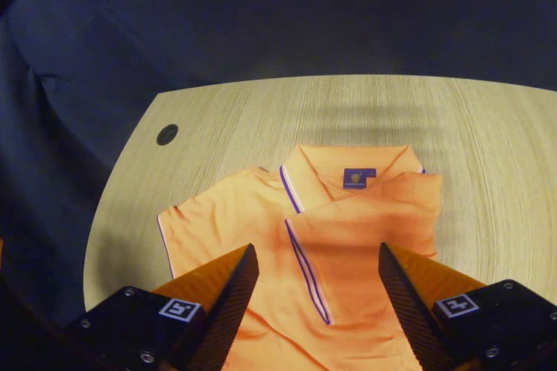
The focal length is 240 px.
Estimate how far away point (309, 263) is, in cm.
23.6
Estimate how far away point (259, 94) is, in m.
0.427
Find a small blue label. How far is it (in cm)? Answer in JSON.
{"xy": [354, 173], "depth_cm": 29.8}
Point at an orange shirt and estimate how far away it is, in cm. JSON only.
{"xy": [311, 232], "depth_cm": 25.8}
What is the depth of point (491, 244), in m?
0.202
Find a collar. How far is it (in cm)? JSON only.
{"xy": [314, 168], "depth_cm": 31.1}
